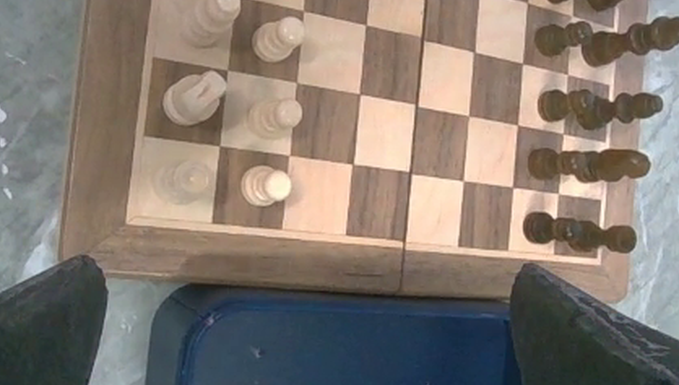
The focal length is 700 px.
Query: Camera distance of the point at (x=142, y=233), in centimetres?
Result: Roughly 26.6 centimetres.
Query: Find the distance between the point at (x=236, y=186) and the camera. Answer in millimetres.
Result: Roughly 282 millimetres.
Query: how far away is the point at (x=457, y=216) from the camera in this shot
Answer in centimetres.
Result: Roughly 32.8 centimetres.
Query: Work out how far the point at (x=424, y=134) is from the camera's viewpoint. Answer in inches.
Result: Roughly 12.6 inches.
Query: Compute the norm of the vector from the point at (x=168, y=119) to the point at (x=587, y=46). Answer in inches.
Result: Roughly 8.6 inches.
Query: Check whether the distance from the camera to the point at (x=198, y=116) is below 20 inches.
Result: Yes.
